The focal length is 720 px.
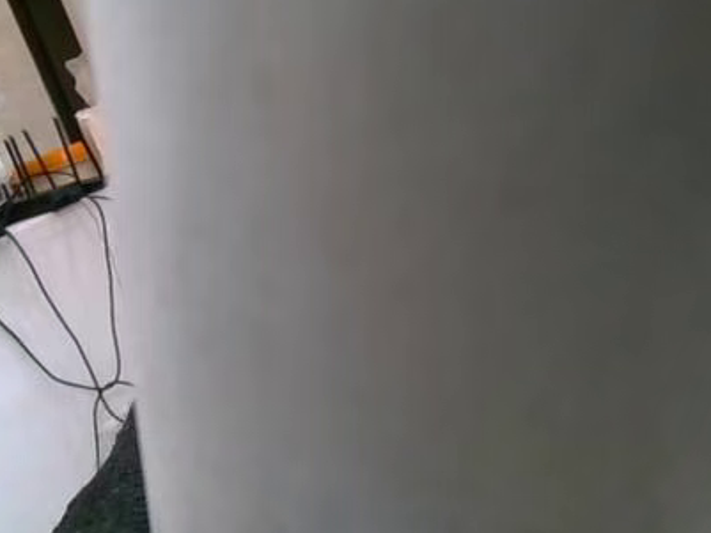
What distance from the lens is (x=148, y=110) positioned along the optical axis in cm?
5.3

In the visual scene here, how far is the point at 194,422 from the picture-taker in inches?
2.32

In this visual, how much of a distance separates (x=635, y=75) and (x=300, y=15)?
2.2 centimetres

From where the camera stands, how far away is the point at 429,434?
5.4 cm

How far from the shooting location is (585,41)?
0.047 m

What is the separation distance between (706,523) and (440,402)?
0.024 meters

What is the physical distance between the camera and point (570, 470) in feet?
0.177

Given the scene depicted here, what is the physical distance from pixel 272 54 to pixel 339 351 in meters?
0.021

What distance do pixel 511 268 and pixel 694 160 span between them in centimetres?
1.3

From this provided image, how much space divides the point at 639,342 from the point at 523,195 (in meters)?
0.013

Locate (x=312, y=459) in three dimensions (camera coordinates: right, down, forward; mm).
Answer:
(-3, 15, 55)

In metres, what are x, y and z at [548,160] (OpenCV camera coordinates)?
(0.012, -0.007, 0.048)

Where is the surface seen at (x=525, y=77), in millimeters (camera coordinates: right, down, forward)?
(11, -12, 47)

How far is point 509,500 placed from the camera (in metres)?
0.055

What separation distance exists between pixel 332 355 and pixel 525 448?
0.016 m

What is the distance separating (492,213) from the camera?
0.049m

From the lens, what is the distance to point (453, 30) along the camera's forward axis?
47 millimetres

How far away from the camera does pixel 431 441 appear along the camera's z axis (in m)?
0.054
